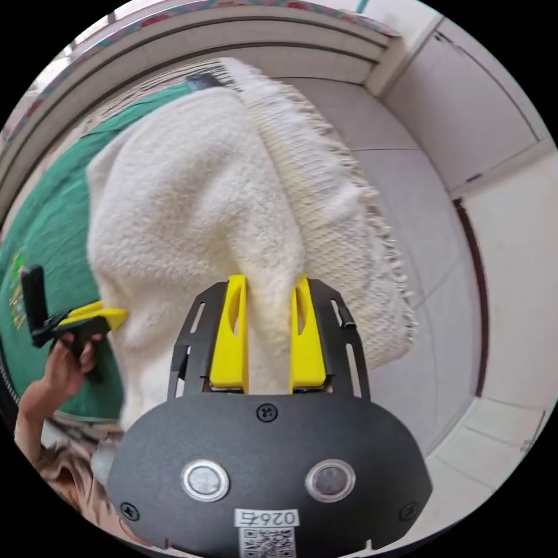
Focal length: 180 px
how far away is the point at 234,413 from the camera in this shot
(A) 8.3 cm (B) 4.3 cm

B

